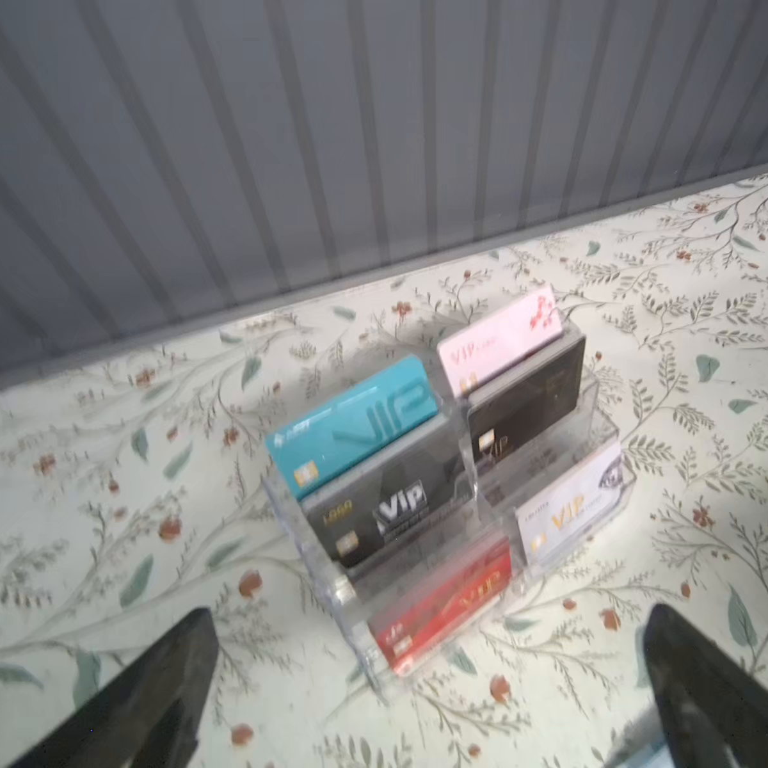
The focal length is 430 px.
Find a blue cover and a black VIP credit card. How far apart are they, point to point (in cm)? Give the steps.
Blue cover: at (318, 446), depth: about 21.7 cm
Black VIP credit card: at (399, 489), depth: about 22.6 cm
Offset across the image: about 4.6 cm
Depth offset = 22.6 - 21.7 = 0.9 cm
Total distance = sqrt(offset across the image^2 + depth offset^2) = sqrt(4.6^2 + 0.9^2) = 4.7 cm
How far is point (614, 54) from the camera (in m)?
0.410
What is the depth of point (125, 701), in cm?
6.8
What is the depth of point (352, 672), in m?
0.251
